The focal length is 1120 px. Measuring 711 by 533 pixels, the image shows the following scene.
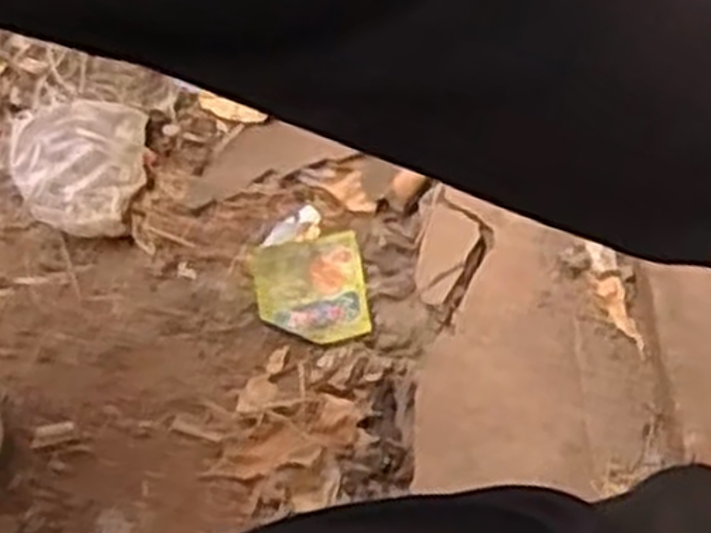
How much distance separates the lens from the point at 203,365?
769 millimetres

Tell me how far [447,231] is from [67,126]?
311 mm

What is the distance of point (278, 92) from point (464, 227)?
1.474ft

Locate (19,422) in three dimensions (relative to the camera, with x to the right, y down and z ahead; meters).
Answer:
(-0.224, 0.105, 0.757)

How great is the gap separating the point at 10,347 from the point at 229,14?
585 millimetres

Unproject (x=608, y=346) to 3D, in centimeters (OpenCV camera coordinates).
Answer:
(15.7, 5.0, 68.2)

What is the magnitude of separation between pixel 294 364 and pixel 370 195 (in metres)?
0.133

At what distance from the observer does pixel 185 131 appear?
0.861m

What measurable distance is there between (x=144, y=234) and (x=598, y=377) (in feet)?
1.149

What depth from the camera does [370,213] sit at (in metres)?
0.791

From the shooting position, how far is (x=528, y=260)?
2.365 ft

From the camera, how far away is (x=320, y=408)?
28.61 inches

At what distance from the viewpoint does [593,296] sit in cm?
69.8

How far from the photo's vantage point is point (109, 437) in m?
0.747

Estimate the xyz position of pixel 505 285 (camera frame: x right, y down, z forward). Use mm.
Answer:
(97, 13, 715)

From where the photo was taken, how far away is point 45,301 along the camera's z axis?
816mm

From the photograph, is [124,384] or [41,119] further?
[41,119]

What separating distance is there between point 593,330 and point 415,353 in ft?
0.387

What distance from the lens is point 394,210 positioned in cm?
78.7
